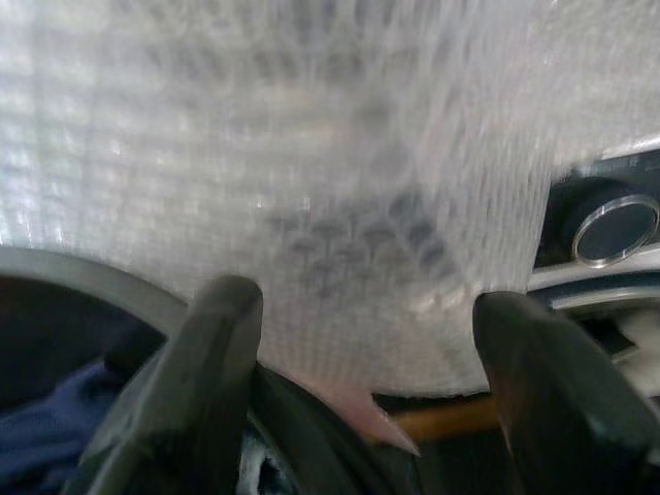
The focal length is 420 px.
(1) Check whether point (318, 65) lies at a greater depth than point (28, 400).
Solution: No.
(2) Along the viewing direction, how far away is point (462, 122)? Tell me briefly.
Solution: Estimated at 9.9 centimetres.
(3) Checking: how far is point (406, 78) from my camera right now? Tell me briefly.
Solution: Close to 8.5 centimetres.
(4) depth from camera for point (645, 398)
Tell me briefly.
Solution: Looks like 6.1 centimetres.
(5) What's the camera depth reading for point (390, 306)? Tell me briefly.
Solution: Depth: 15.0 centimetres.
(6) What's the distance between point (354, 43) and point (390, 306)? Answer in a sentence.
Solution: It comes to 9.4 centimetres.
(7) So how far away from us is point (354, 43) in this picture? Answer in a sentence.
Solution: That's 7.8 centimetres.
(8) how far apart point (406, 78) and point (645, 398)
Tell me briefly.
Solution: Around 6.8 centimetres.
